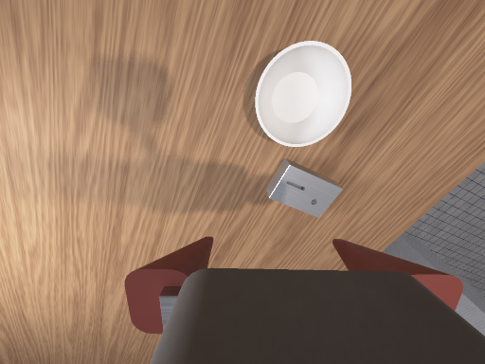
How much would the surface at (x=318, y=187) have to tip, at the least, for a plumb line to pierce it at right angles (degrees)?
About 0 deg
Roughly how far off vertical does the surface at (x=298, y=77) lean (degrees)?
About 88 deg
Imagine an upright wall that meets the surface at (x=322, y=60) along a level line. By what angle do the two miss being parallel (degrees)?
About 32 deg
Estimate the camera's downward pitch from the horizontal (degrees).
About 62 deg
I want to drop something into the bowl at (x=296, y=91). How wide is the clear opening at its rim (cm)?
About 7.9 cm
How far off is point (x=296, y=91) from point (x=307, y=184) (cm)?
About 10.0 cm
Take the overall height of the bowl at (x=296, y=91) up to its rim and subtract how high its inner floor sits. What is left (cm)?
About 2.5 cm
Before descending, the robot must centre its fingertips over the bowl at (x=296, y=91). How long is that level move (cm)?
About 9.6 cm
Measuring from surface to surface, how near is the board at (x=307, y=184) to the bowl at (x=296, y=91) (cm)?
About 2.4 cm
